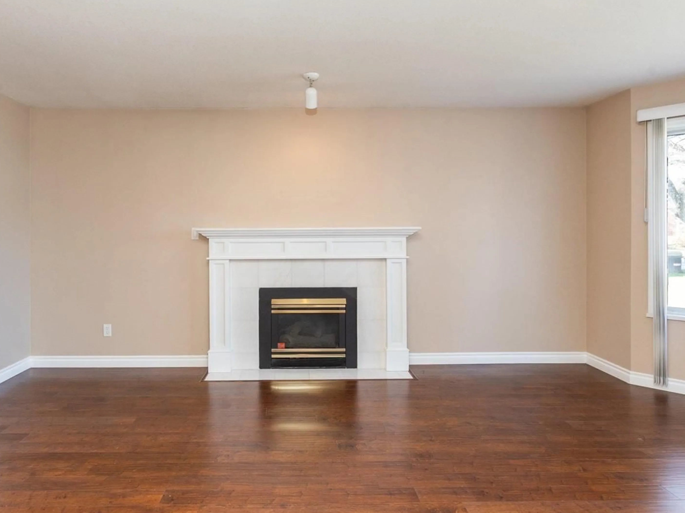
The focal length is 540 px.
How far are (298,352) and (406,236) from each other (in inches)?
59.7

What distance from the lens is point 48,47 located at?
3.45 meters

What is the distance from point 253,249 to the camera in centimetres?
513

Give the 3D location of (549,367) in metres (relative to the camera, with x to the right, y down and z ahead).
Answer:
(1.97, 1.07, 5.32)

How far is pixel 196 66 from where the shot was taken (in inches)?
154

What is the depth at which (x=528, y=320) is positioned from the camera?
5.48 metres

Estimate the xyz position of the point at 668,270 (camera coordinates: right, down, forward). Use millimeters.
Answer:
(2676, 118, 4685)

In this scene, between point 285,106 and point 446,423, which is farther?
point 285,106

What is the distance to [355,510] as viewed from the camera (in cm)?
242

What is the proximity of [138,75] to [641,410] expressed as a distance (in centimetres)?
450

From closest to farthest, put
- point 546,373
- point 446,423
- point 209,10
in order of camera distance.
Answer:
point 209,10 → point 446,423 → point 546,373

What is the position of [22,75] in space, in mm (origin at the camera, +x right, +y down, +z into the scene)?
(-2489, -1410, 4025)

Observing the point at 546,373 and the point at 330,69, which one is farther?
the point at 546,373

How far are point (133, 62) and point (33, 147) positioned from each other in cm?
201

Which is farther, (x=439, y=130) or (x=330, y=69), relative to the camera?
(x=439, y=130)

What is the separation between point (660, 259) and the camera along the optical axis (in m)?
4.67

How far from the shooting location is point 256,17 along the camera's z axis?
10.1 ft

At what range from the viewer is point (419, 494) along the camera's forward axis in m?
2.61

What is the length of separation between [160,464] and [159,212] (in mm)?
2909

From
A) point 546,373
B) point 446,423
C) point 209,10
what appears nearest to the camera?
point 209,10

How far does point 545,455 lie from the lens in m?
3.16

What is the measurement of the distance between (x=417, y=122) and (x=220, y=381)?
3.10m

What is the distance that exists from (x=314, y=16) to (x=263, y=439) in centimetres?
254
